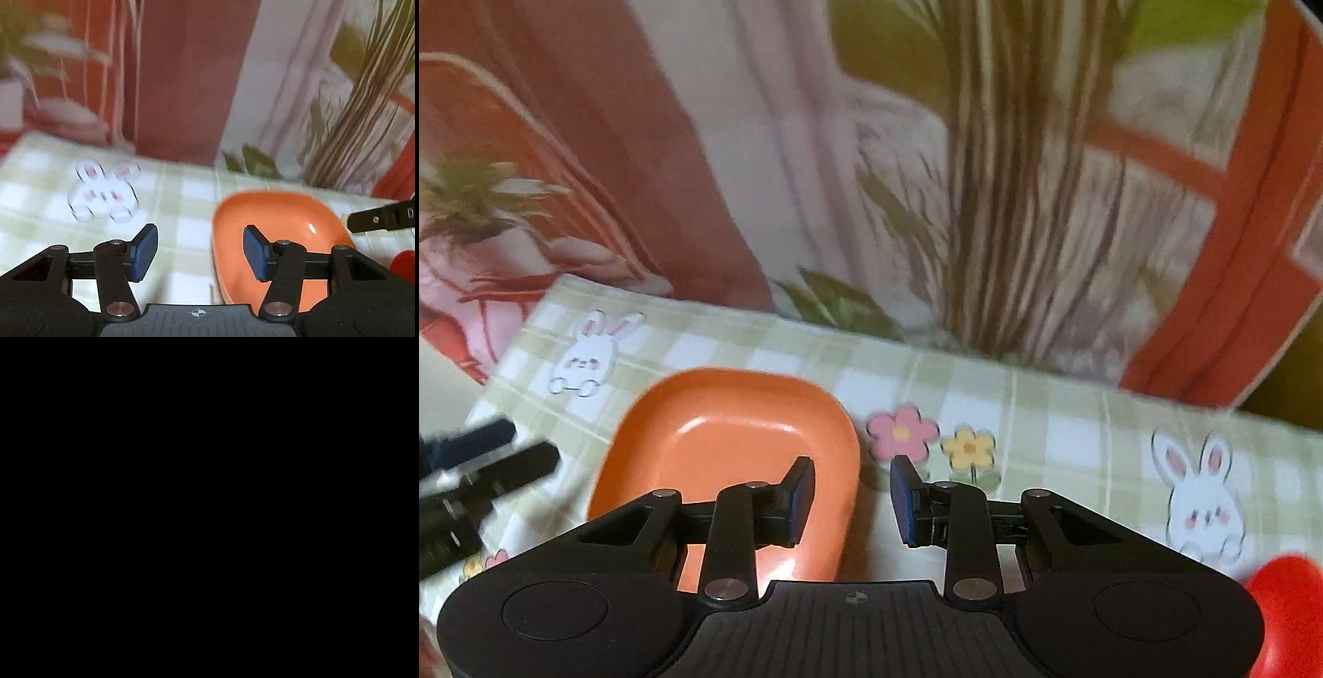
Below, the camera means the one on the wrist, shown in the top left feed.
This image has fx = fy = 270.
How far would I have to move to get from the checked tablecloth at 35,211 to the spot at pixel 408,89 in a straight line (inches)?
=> Just about 17.4in.
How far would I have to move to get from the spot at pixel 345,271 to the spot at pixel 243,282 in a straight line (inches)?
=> Just about 6.8in.
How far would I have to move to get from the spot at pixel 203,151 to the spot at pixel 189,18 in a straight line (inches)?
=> Just about 6.3in.
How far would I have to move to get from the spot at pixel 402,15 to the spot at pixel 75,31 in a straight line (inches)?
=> Just about 13.1in.
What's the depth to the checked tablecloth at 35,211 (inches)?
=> Close to 8.7in.
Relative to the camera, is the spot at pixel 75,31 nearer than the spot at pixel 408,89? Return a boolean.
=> true
